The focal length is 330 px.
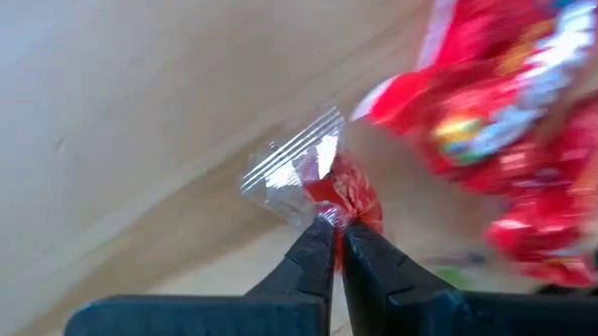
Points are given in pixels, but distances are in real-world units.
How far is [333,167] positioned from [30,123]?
0.275 ft

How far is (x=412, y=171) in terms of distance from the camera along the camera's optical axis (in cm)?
11.5

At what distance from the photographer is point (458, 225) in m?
0.128

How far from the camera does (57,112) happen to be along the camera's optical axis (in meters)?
0.087

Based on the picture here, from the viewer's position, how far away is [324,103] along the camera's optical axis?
10.1 centimetres

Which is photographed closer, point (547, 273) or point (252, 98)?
point (252, 98)

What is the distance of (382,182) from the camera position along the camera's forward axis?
11.4 centimetres

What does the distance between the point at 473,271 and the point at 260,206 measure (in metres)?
0.098

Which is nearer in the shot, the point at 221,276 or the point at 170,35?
the point at 170,35

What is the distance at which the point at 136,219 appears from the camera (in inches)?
3.92

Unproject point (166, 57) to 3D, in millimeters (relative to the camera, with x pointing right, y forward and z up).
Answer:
(-35, 88, 29)

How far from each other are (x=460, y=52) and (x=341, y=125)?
0.040 m

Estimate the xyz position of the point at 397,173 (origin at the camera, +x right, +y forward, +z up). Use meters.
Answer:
(0.035, 0.114, -0.002)

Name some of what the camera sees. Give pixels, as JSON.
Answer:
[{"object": "clear wrapper", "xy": [321, 183]}]

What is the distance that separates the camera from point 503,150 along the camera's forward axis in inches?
3.71

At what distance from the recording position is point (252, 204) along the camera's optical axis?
0.106 metres

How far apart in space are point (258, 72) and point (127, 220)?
0.059 meters
